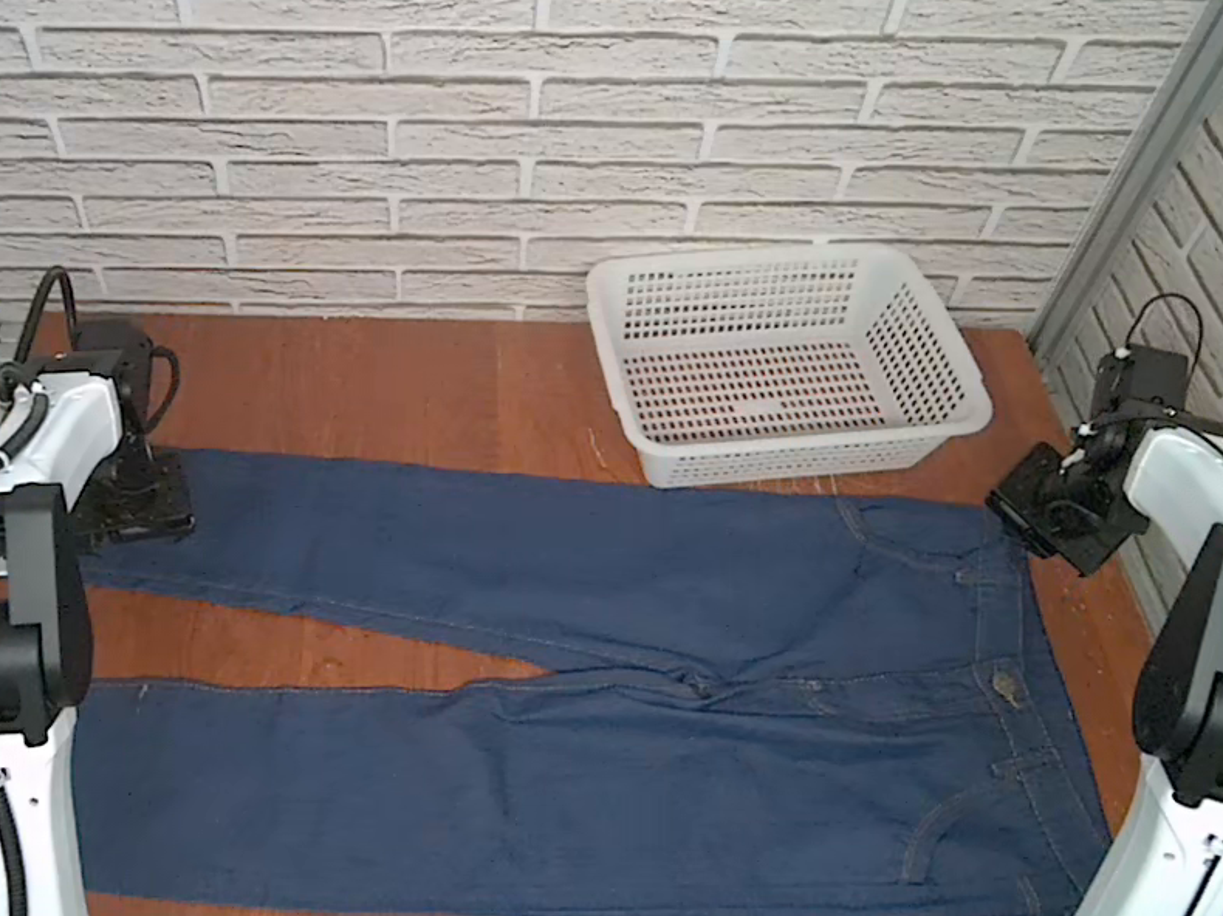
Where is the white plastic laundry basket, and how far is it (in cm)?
(832, 361), 122.9 cm
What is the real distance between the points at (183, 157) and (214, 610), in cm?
44.8
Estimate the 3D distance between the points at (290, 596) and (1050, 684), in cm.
67.0
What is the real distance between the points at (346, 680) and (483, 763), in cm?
14.3
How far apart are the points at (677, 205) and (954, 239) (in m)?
0.307
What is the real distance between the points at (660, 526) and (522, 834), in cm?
33.9
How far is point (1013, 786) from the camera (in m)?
0.914
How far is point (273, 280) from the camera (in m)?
1.232
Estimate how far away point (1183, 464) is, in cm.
69.8
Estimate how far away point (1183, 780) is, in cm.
57.2
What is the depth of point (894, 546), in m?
1.062
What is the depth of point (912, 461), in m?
1.119
